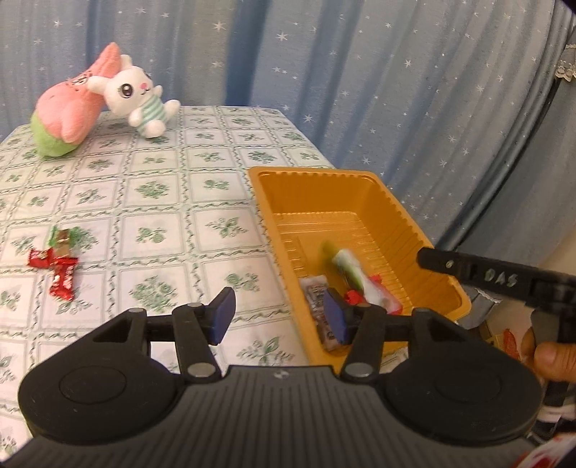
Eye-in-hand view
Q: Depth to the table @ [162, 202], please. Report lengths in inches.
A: 13.7 inches
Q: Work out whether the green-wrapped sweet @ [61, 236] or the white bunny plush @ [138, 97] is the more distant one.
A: the white bunny plush
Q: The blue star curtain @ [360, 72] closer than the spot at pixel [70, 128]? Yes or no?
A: no
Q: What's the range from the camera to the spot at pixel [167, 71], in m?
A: 0.627 metres
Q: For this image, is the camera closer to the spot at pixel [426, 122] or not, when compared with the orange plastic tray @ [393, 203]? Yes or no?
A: no
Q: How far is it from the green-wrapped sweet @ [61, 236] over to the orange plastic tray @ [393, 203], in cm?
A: 45.3 centimetres
